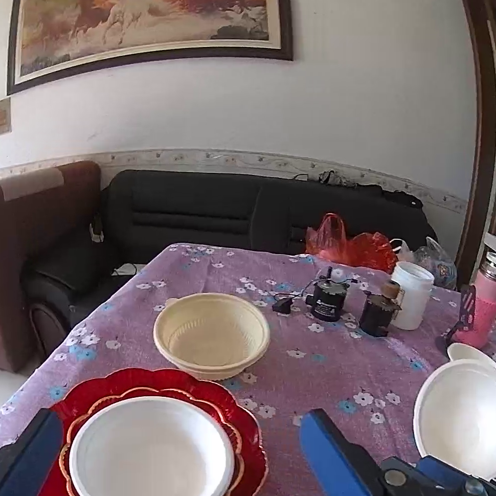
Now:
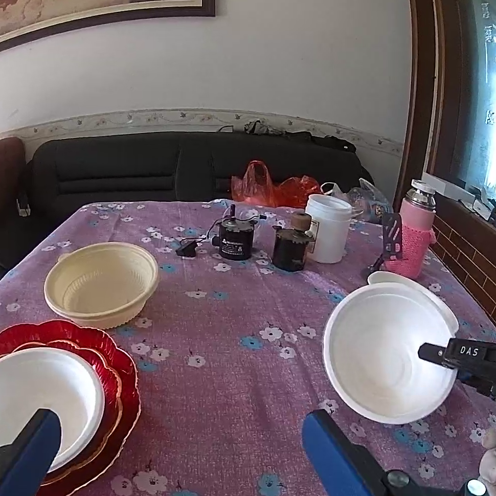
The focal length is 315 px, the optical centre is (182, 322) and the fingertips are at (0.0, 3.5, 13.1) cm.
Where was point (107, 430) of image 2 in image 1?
[229, 485]
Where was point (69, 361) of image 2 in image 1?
[192, 415]
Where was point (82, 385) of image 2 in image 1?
[205, 440]
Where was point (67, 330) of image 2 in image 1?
[184, 380]
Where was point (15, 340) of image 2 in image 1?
[127, 383]
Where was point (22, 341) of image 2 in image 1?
[134, 385]
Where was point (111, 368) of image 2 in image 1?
[229, 424]
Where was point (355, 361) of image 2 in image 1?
[435, 430]
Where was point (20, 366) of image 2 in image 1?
[139, 413]
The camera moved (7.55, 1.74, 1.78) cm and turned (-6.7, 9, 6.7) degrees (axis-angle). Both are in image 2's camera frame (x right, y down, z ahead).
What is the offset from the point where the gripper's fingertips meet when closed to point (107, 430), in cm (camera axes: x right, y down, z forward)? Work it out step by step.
Same point in image 1: (229, 485)
Lens distortion: too large to triangulate
Depth: about 23.9 cm
Right of the camera: about -6.1 cm
Down from the camera: about 8.7 cm
From the fingertips = (right, down, depth) - fingertips = (-6.1, 8.7, 23.9) - (0.0, 3.5, 13.1) = (-6.1, 5.2, 10.8) cm
Would the fingertips close on that exact spot? no
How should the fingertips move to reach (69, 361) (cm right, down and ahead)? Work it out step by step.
Same point in image 1: (192, 415)
Lens distortion: too large to triangulate
Depth: about 27.0 cm
Right of the camera: about -10.2 cm
Down from the camera: about 3.5 cm
From the fingertips = (right, down, depth) - fingertips = (-10.2, 3.5, 27.0) - (0.0, 3.5, 13.1) = (-10.2, 0.0, 13.9) cm
Would the fingertips close on that exact spot? no
